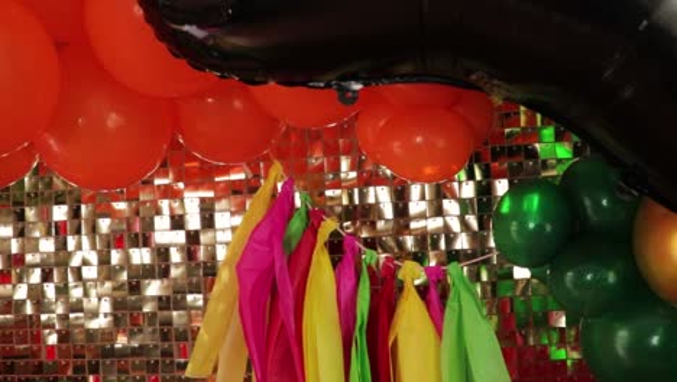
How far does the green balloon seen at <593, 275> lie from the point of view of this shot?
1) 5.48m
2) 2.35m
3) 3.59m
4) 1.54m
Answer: 2
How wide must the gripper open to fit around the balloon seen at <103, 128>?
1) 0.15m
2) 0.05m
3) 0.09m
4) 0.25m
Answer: 4
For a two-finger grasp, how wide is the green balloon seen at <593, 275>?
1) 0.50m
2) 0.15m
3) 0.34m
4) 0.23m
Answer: 2
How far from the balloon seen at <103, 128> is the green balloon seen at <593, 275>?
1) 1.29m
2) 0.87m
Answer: 2
